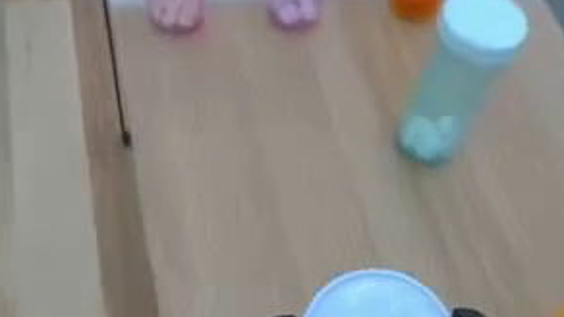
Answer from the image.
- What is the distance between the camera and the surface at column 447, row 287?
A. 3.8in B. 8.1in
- B
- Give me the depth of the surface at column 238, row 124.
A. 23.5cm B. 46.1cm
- A
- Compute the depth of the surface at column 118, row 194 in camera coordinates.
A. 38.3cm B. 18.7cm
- A
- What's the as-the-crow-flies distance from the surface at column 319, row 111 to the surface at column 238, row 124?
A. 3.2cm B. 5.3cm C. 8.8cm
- A
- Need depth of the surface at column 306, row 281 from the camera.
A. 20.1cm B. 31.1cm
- A
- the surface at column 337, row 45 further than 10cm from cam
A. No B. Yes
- B
